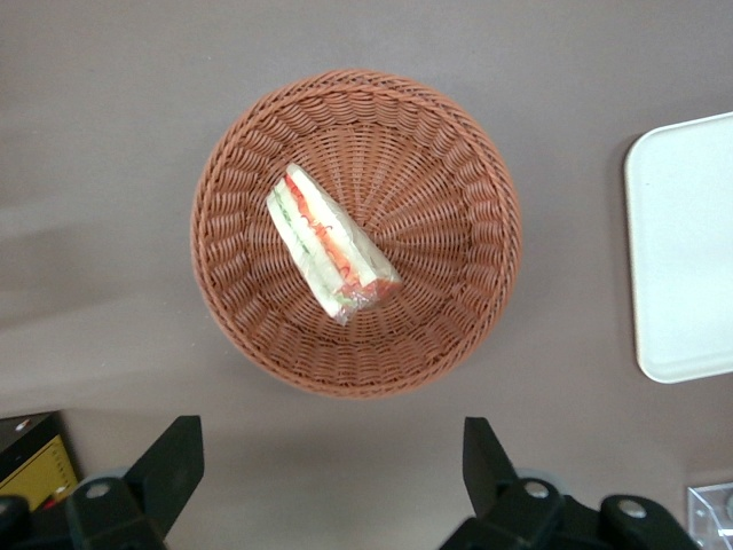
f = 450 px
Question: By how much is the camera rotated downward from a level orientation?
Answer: 77°

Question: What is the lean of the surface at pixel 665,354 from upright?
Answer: 89°

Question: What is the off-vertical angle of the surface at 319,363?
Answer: 33°

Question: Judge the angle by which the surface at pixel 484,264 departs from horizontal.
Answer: 63°

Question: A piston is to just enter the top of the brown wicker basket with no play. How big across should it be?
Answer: 27.3 centimetres

